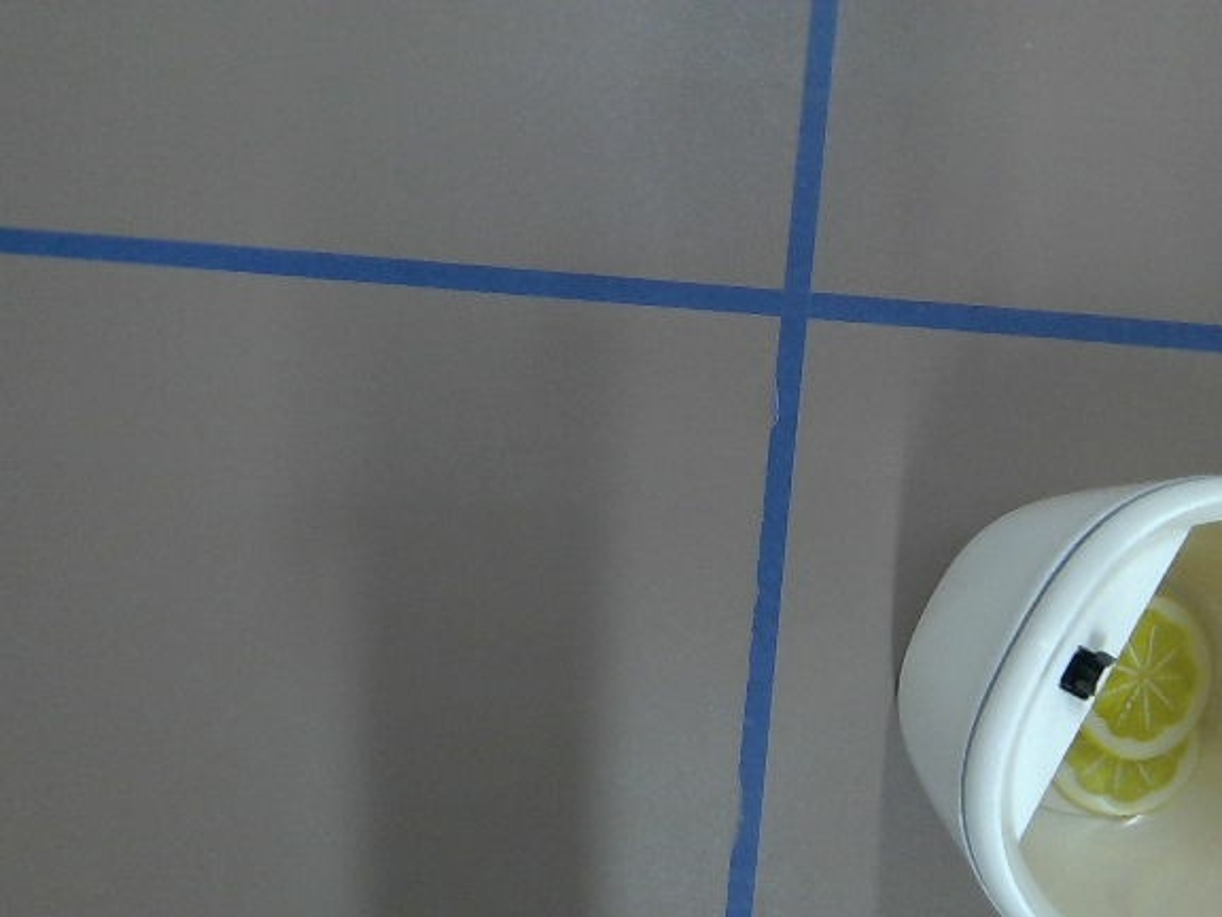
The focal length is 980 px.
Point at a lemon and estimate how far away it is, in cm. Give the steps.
Location: (1153, 695)
Endpoints: (1119, 756), (1194, 623)
Apparent span = sqrt((1194 - 1119)^2 + (756 - 623)^2) = 153 px
True span ≈ 5.6 cm
Distance = focal length * true span / apparent span = 980 * 5.6 / 153 = 35.9 cm
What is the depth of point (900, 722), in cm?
37.0
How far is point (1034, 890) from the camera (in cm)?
23.8
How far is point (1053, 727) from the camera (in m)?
0.240
